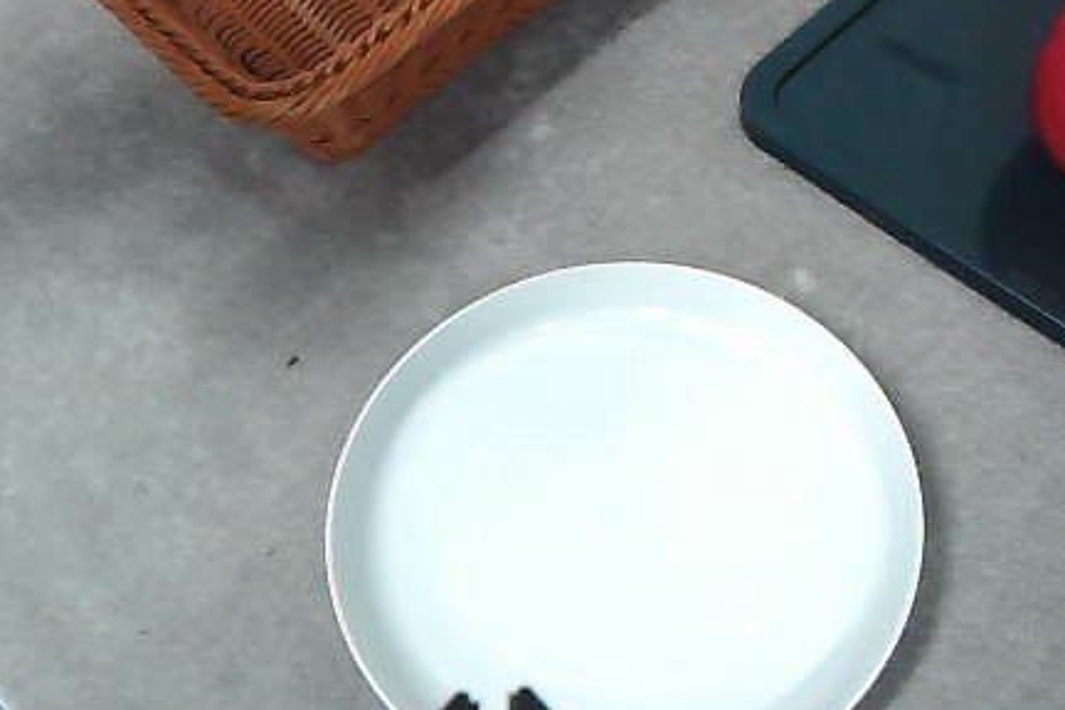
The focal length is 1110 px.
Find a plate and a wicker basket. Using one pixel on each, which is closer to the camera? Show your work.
Plate: pixel (629, 499), depth: about 36.7 cm
Wicker basket: pixel (306, 8), depth: about 49.0 cm
Compare the depths: 36.7 < 49.0
Closer to the camera: plate
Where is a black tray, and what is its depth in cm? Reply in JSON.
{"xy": [893, 99], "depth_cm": 41.7}
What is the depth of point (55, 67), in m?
0.515
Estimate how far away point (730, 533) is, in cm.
35.6
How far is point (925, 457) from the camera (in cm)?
35.8
